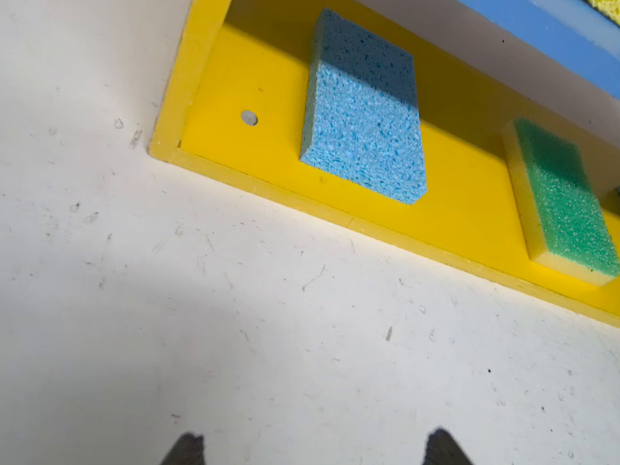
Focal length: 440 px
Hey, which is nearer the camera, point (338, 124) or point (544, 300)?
point (338, 124)
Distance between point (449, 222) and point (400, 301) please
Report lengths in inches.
2.5
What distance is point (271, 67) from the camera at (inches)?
10.5
